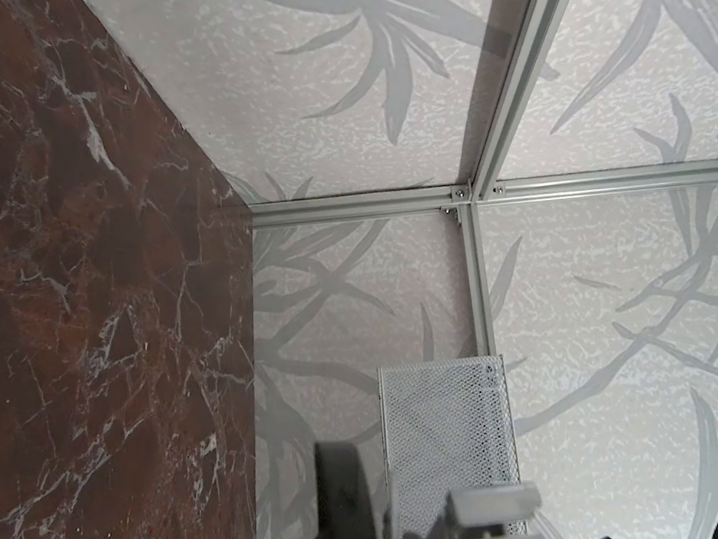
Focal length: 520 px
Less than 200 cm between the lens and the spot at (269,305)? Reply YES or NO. YES
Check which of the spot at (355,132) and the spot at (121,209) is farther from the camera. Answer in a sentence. The spot at (355,132) is further.
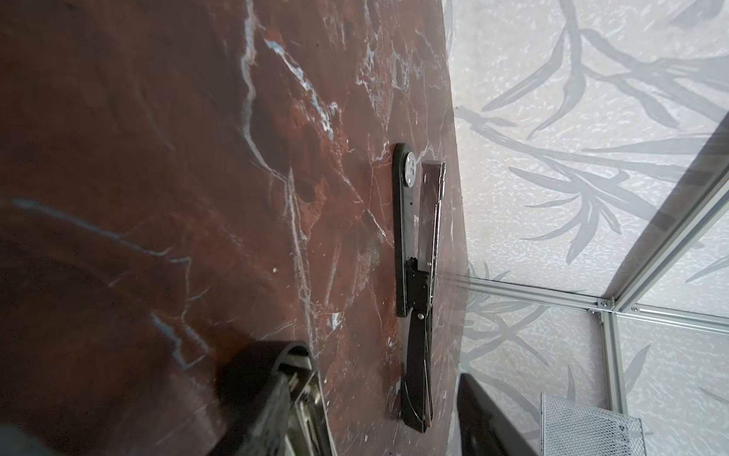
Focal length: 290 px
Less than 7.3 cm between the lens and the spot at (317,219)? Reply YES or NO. NO
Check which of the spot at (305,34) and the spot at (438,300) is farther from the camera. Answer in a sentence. The spot at (438,300) is further.
